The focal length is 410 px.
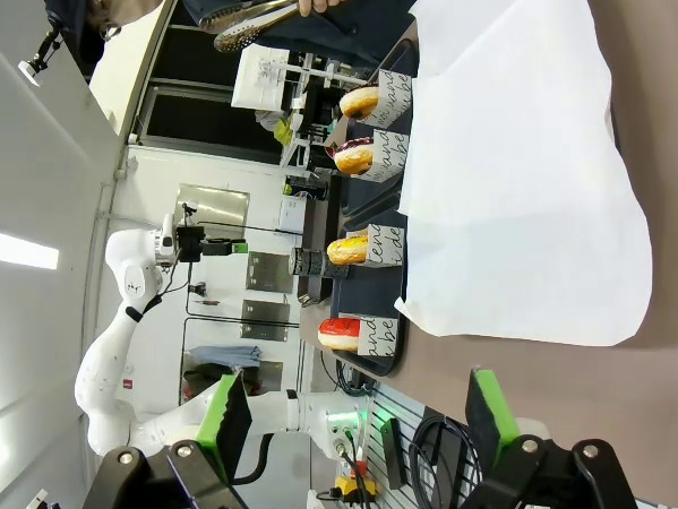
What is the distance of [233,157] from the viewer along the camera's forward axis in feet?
8.931

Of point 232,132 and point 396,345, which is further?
point 232,132

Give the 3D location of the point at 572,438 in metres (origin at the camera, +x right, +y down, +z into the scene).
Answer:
(0.165, 0.128, 0.239)

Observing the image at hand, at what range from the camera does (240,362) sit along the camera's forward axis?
2465 mm

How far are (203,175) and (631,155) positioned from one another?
276.1 cm

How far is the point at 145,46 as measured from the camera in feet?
8.170

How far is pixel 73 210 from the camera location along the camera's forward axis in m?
2.187

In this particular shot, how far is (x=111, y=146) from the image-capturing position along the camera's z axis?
2506 millimetres

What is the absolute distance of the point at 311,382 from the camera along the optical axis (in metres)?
2.460

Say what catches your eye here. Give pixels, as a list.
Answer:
- donuts [346,251]

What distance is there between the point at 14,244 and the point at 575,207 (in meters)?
2.308

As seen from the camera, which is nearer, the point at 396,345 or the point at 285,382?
the point at 396,345

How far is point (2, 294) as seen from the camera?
1.584m

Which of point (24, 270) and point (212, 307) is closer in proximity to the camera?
point (24, 270)

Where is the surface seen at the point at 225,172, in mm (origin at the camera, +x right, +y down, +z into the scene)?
(-770, -561, 2707)

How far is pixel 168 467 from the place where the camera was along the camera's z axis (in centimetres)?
8.4

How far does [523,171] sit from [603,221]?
98 millimetres

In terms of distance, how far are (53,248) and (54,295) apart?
0.958 feet
